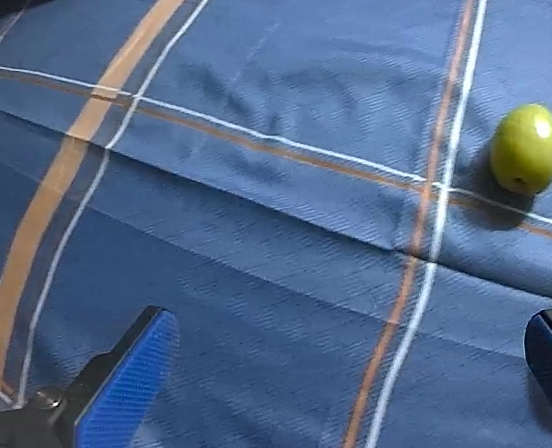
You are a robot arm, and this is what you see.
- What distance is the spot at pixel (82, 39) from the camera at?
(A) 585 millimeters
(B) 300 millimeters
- B
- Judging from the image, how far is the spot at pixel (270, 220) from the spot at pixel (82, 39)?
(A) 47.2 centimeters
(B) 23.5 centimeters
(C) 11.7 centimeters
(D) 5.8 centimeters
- B
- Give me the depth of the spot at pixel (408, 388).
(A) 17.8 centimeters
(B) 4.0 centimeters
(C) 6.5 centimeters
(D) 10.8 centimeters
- A
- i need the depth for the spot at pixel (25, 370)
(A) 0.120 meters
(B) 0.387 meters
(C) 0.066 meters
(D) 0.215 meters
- D
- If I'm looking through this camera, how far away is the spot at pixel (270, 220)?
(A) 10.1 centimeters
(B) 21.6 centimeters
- B
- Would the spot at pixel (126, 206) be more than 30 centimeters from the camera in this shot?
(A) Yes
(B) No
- B
